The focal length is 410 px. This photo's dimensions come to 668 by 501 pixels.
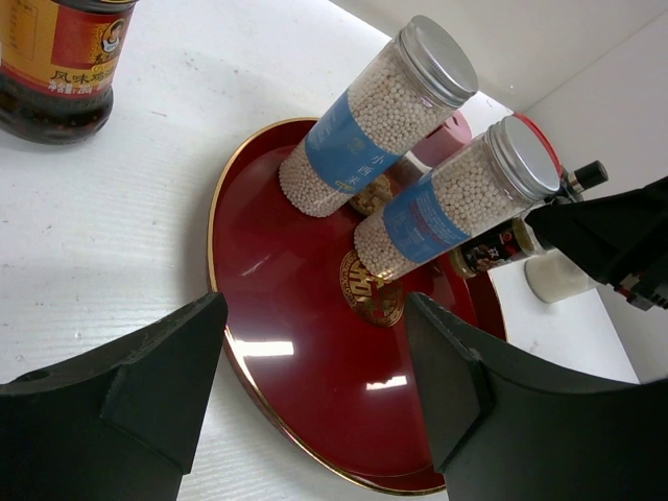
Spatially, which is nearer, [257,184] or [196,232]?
[196,232]

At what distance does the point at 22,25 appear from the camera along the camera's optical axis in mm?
170

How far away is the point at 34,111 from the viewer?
205mm

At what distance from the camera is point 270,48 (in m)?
0.398

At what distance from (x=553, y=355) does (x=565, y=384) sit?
49.8 centimetres

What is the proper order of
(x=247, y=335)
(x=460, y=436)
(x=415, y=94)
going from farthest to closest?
(x=247, y=335), (x=415, y=94), (x=460, y=436)

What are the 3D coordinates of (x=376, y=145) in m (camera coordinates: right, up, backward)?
(0.032, 0.071, -0.262)

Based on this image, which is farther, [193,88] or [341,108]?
[193,88]

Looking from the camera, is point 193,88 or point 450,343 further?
point 193,88

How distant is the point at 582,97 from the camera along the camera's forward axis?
774mm

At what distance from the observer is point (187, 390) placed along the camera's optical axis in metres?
0.111

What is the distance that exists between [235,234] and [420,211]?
130 millimetres

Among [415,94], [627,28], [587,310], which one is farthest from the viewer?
[627,28]

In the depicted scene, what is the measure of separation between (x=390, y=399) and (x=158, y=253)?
0.630 feet

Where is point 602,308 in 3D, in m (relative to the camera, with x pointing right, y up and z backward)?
(0.453, -0.085, -0.660)

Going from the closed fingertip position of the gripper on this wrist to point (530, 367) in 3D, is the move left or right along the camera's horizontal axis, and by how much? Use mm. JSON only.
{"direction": "right", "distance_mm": 44}

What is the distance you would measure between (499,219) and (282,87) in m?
0.237

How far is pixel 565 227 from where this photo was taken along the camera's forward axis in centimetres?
29.7

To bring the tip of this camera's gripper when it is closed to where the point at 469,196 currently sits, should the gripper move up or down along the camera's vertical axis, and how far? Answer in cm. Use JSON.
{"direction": "up", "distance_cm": 5.5}

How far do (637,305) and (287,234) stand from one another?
245 mm

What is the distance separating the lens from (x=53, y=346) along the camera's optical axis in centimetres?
19.2

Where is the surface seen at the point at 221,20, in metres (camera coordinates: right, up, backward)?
(-0.096, 0.217, -0.371)

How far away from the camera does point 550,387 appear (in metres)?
0.063

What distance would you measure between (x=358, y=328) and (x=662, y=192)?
8.44 inches

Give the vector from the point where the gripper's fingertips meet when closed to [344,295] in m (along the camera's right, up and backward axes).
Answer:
(0.019, -0.014, -0.167)

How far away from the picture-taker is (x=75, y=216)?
8.77 inches

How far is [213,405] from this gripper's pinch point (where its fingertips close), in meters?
0.117
